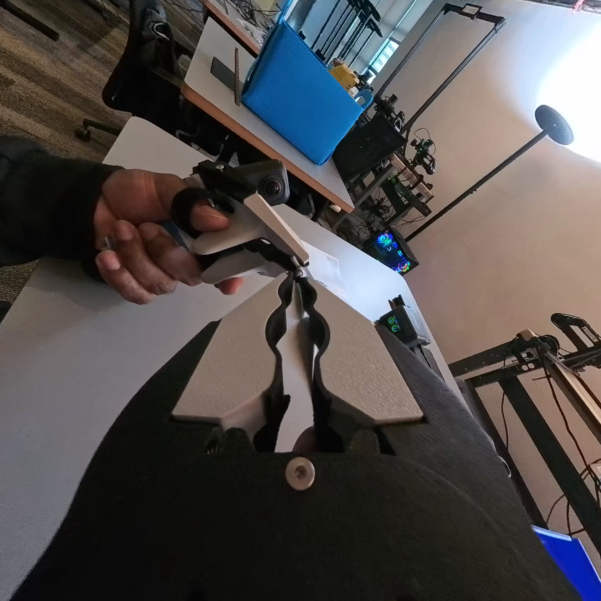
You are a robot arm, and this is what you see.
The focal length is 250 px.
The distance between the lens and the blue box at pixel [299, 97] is 92 cm.
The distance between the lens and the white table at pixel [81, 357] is 19 cm.
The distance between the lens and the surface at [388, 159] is 244 cm.
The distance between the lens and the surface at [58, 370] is 17 cm.
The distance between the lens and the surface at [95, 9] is 217 cm.
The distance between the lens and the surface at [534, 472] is 178 cm.
